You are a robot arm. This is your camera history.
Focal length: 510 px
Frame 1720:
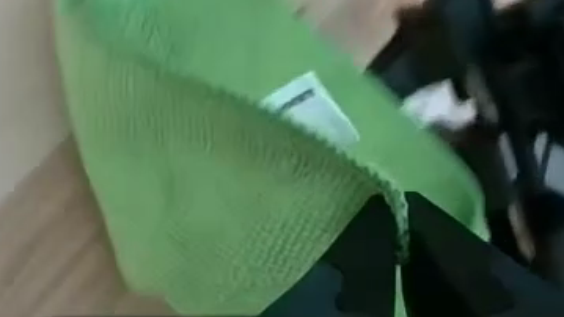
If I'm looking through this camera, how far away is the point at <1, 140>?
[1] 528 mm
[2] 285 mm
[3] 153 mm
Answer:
3
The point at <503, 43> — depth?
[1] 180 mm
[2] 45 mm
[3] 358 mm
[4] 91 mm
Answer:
1
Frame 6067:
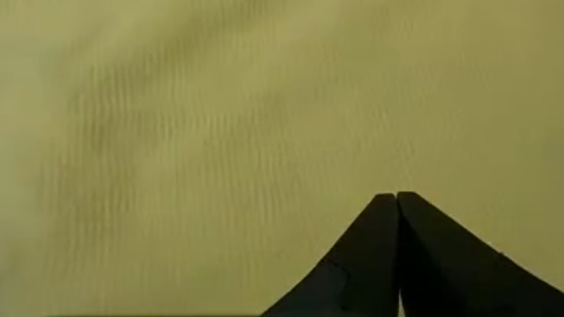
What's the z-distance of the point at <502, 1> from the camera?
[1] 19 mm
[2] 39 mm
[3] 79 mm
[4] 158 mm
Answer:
4
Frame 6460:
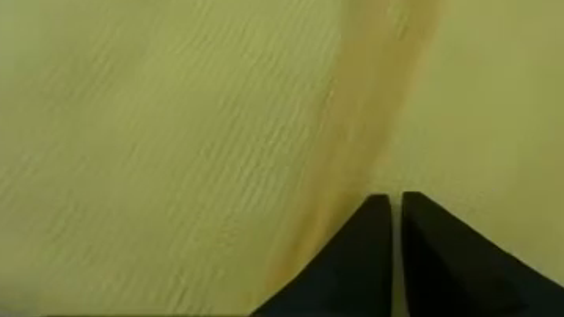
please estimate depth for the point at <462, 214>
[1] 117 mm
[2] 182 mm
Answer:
1
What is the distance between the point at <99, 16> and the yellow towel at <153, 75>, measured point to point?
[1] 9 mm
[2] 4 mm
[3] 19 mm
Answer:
3
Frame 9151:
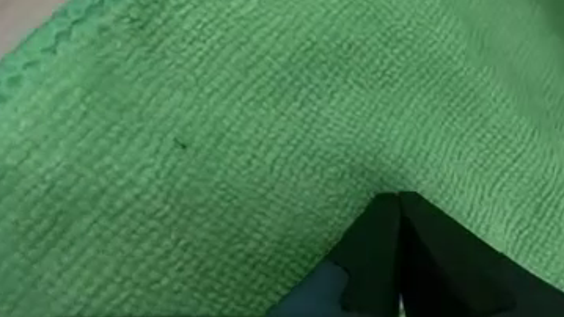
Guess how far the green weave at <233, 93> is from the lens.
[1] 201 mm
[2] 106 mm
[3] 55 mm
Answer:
2
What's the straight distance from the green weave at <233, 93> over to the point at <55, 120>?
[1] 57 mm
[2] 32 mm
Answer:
2
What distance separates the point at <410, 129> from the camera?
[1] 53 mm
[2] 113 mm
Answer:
2
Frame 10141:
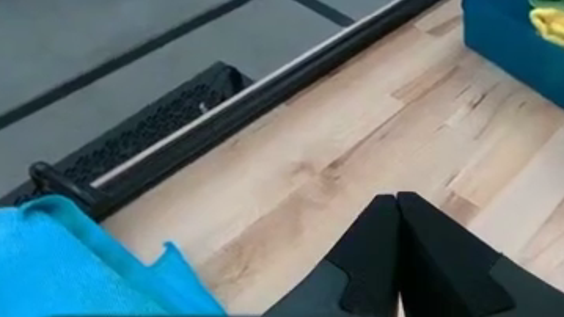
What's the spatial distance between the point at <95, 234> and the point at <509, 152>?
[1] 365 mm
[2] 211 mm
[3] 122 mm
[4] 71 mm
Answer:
1
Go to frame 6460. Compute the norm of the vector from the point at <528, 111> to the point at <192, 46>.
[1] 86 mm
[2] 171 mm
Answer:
1
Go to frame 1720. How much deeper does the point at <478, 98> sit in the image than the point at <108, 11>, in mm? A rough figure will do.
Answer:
29 mm
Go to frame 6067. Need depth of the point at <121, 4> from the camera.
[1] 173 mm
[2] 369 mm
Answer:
1
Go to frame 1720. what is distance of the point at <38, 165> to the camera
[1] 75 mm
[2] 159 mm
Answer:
2
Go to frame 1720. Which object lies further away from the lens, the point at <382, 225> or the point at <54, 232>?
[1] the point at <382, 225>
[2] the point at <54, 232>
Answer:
2
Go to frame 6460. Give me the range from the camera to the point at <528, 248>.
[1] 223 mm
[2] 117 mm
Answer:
2
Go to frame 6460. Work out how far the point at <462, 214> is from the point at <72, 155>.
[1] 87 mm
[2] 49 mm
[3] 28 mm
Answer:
1
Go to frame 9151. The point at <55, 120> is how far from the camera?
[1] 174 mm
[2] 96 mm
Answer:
2
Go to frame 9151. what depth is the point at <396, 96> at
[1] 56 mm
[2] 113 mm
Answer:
2
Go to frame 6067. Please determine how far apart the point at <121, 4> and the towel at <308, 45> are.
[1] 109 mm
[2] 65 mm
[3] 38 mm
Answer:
2
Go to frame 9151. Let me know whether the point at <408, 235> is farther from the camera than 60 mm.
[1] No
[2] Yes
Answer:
2
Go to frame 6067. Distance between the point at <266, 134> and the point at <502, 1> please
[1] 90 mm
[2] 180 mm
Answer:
1
